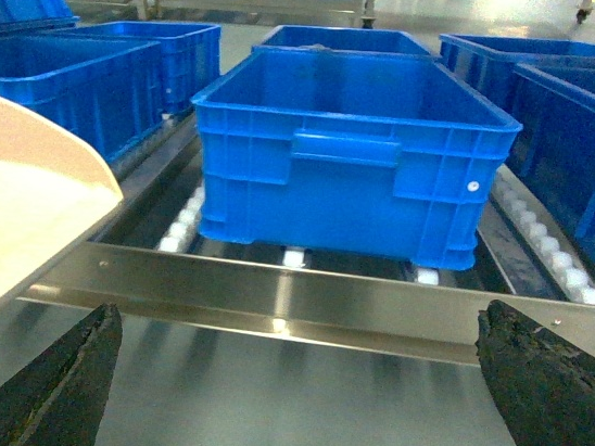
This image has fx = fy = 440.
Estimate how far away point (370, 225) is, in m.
0.471
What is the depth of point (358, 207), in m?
0.463
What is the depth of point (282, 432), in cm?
68.2
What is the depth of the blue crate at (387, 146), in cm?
43.0
